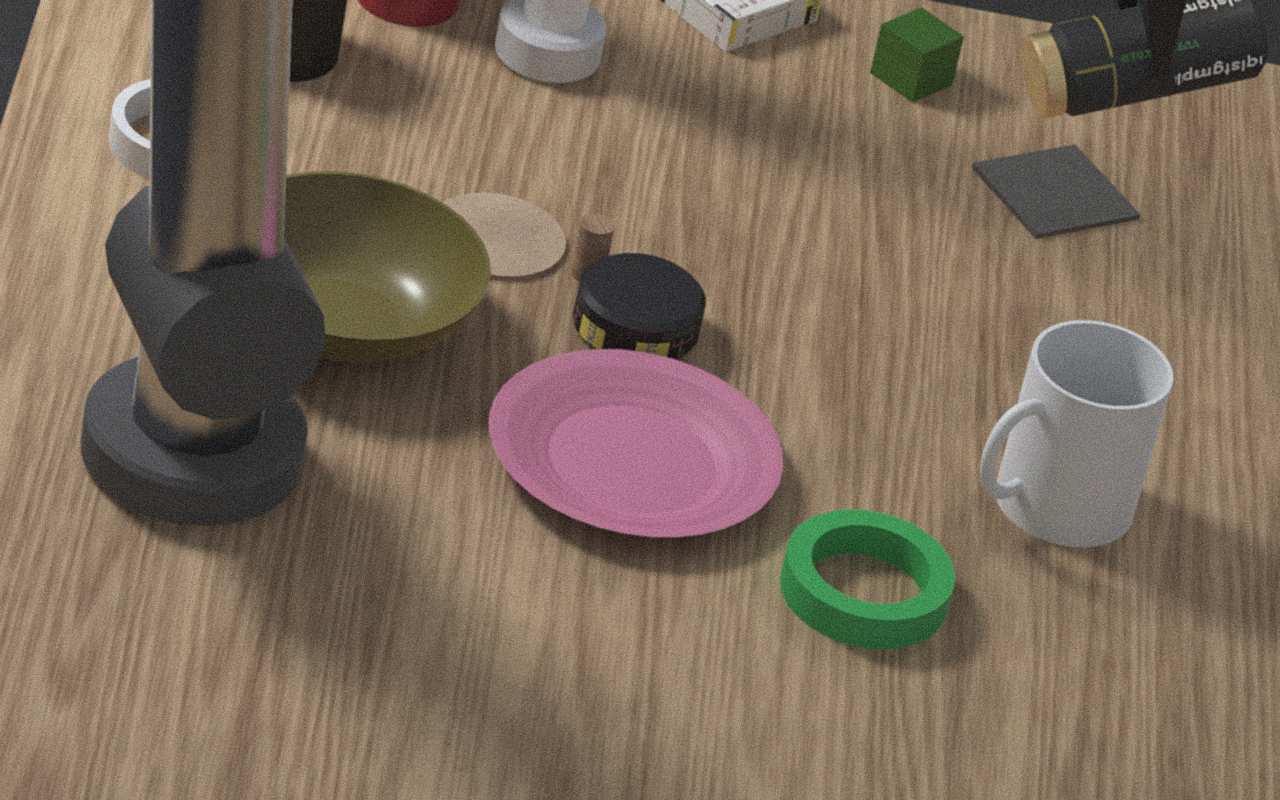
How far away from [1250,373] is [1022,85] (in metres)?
0.34

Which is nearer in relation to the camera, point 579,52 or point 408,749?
point 408,749

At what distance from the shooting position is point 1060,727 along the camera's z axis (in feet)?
10.18

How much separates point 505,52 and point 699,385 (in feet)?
1.27

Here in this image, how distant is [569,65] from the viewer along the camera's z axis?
3556mm

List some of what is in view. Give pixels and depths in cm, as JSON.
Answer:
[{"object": "plate", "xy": [636, 443], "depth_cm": 325.1}]

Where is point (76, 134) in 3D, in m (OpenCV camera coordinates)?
(-0.381, -0.180, 3.423)

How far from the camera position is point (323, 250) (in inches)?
131.70

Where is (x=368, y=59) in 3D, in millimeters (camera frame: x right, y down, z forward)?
(-191, -239, 3553)

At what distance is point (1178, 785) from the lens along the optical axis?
3.08m

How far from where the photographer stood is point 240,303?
3026 mm

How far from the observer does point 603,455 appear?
3.23 meters

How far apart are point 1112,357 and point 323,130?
1.920 ft

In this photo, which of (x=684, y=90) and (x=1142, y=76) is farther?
(x=684, y=90)

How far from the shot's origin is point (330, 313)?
3305mm

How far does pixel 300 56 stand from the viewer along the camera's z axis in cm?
350.3

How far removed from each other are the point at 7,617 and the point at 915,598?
22.11 inches

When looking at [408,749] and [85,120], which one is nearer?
[408,749]
